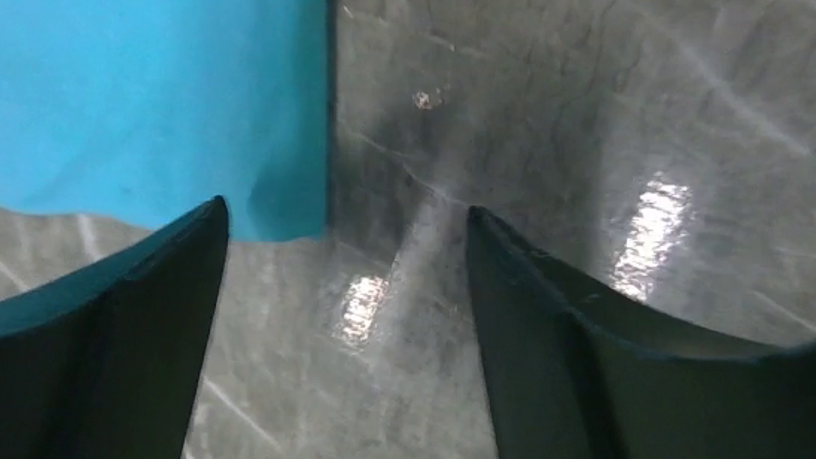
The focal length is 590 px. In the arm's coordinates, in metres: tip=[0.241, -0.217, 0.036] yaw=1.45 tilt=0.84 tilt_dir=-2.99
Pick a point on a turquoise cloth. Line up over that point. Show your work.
Turquoise cloth: at (110, 33)
Spot straight below the gripper: (375, 202)
Gap right in the image ≈ -0.084 m
Gap up in the image ≈ 0.050 m
Image right, in the arm's axes = (cos(yaw), sin(yaw)) = (cos(1.45), sin(1.45)) = (0.121, 0.993)
Image up, in the arm's axes = (-sin(yaw), cos(yaw)) = (-0.993, 0.121)
Move = gap right * image right + gap up * image up = -0.084 * (0.121, 0.993) + 0.050 * (-0.993, 0.121) = (-0.060, -0.077) m
Target = tip + move = (0.241, -0.217) + (-0.060, -0.077) = (0.181, -0.294) m
Length of the move = sqrt((-0.060)^2 + (-0.077)^2) = 0.098 m
Lined up before the move (within 0.02 m)? 0.098 >= 0.02, so no
